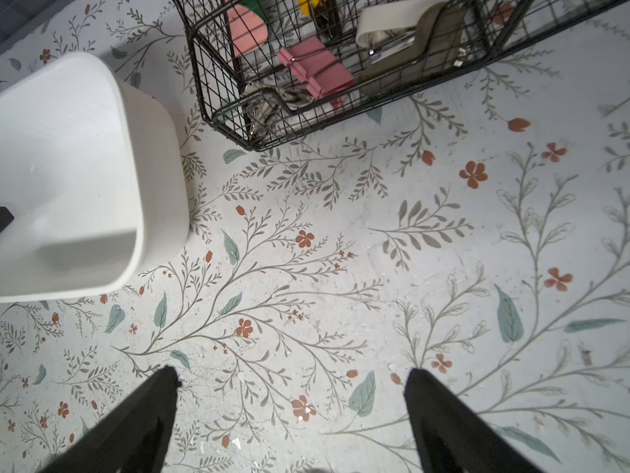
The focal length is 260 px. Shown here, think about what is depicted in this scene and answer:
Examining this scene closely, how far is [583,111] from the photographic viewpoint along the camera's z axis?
7.16 inches

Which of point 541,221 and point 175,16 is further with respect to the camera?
point 175,16

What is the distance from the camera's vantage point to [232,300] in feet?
0.768

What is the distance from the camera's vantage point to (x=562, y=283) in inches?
7.17

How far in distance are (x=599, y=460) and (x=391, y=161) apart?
215 millimetres

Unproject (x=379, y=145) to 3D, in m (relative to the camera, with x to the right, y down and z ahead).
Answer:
(0.049, -0.066, 0.209)

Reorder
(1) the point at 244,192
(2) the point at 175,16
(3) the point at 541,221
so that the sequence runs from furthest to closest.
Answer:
1. (2) the point at 175,16
2. (1) the point at 244,192
3. (3) the point at 541,221

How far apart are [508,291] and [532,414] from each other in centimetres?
7.4

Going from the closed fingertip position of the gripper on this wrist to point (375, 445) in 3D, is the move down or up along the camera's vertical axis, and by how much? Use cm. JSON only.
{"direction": "down", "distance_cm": 9.7}

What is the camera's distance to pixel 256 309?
0.229m

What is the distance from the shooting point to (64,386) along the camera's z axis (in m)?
0.274

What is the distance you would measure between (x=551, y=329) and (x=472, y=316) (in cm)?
4.4

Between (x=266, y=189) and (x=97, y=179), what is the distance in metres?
0.193

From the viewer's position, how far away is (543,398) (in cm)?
18.3

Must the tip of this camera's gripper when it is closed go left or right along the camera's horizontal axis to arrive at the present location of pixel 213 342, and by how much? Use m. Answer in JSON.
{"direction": "left", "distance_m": 0.087}

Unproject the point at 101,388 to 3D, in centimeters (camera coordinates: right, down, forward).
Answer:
(-22.4, 14.8, 26.2)

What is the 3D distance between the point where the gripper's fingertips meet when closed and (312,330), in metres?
0.124

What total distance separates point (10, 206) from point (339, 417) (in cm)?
39.0

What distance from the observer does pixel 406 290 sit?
0.202 m

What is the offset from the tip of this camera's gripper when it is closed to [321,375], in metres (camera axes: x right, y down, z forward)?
(0.011, 0.054, 0.119)

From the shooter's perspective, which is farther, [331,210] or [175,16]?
[175,16]

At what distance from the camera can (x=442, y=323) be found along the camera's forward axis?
7.74 inches

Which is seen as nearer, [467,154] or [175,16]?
[467,154]

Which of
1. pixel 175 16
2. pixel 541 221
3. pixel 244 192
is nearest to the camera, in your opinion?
pixel 541 221

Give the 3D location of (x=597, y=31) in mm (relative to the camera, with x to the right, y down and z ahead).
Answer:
(179, -122, 181)

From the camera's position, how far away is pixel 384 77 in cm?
17.6

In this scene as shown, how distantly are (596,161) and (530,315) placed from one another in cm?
9.9
